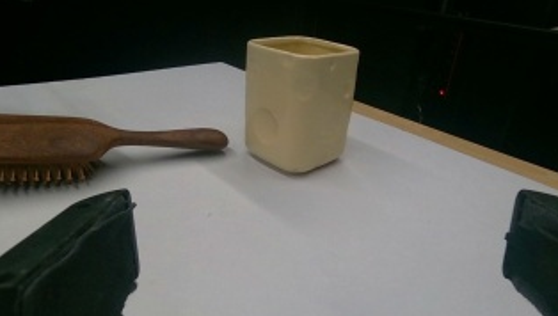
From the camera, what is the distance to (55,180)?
32.2cm

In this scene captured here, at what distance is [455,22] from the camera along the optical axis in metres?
1.11

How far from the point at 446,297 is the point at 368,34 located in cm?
156.5

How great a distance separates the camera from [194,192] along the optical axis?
0.33 metres

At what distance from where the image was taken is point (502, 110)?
1.55 meters

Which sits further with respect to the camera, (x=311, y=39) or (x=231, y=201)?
(x=311, y=39)

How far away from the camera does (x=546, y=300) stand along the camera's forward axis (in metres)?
0.07

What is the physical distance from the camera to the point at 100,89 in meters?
0.54

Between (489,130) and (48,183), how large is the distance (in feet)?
5.57

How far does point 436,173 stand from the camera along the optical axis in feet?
1.27

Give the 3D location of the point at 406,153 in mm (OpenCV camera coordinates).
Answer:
(142, -5, 428)

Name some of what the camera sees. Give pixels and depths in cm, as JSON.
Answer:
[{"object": "hairbrush", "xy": [25, 148], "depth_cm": 30.2}, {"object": "cup", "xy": [299, 100], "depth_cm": 32.4}]

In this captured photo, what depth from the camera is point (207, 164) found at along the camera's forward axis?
0.37 m

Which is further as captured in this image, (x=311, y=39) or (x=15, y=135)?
(x=311, y=39)

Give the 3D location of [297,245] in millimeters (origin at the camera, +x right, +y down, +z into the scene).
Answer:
(13, 63, 272)

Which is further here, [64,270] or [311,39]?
[311,39]

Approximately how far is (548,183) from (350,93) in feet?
0.82

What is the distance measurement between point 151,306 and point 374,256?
0.15 meters
